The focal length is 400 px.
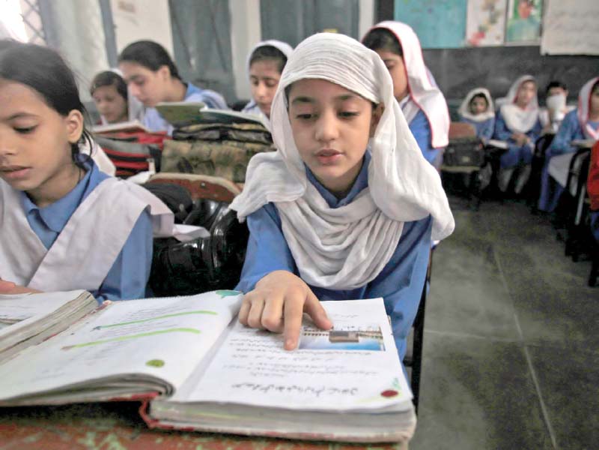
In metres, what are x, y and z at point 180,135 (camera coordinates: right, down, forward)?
(-0.47, -0.35, 1.58)

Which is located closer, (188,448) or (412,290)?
(188,448)

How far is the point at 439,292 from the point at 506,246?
1011mm

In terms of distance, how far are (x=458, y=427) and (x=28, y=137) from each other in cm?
145

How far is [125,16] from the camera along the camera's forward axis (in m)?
3.03

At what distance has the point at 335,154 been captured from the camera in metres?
0.80

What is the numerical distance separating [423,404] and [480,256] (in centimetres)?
161

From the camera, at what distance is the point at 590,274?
2316 mm

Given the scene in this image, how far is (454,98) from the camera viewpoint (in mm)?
4828

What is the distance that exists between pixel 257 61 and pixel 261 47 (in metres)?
0.11

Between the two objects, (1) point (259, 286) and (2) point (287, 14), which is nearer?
(1) point (259, 286)

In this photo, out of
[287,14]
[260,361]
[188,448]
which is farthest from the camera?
[287,14]

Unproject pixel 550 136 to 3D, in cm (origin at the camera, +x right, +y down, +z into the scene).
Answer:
(248, -87, 394)

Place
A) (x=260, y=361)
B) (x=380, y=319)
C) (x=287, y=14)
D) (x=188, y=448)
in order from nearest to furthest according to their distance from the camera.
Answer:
(x=188, y=448) < (x=260, y=361) < (x=380, y=319) < (x=287, y=14)

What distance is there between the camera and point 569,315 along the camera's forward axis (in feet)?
6.48

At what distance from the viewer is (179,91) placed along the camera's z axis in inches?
101

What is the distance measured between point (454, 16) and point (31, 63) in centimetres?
484

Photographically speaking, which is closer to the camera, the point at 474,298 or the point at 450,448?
the point at 450,448

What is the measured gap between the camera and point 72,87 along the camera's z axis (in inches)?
36.5

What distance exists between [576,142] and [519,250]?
0.84m

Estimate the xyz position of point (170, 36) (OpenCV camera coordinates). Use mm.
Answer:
(-1182, -1723, 3660)

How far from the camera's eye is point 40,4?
224 cm

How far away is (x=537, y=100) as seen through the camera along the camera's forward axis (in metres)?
4.62
